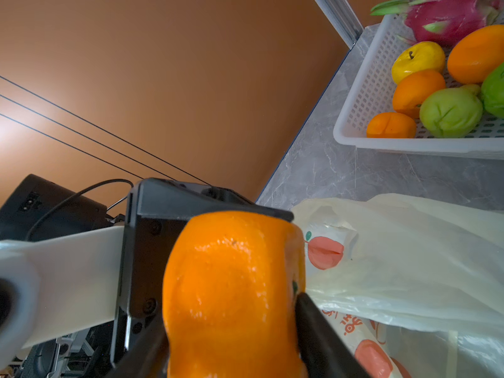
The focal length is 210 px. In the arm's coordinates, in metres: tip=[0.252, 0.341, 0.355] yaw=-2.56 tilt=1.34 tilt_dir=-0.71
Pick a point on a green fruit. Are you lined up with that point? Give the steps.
Green fruit: pixel (453, 108)
Spot straight below the gripper: (459, 363)
Gap right in the image: about 0.158 m (measured in the arm's xy plane; from this camera angle, the point appears left of the landing spot)
Gap up in the image: about 0.260 m
Image right, in the arm's axes = (cos(yaw), sin(yaw)) = (cos(-2.56), sin(-2.56)) = (-0.836, -0.549)
Image up, in the arm's axes = (-sin(yaw), cos(yaw)) = (0.549, -0.836)
Move = gap right * image right + gap up * image up = 0.158 * (-0.836, -0.549) + 0.260 * (0.549, -0.836) = (0.011, -0.304) m
New position = tip + move = (0.252, 0.341) + (0.011, -0.304) = (0.263, 0.037) m
Distance to move = sqrt(0.011^2 + (-0.304)^2) = 0.304 m
Lined up (within 0.02 m)? 0.304 >= 0.02, so no
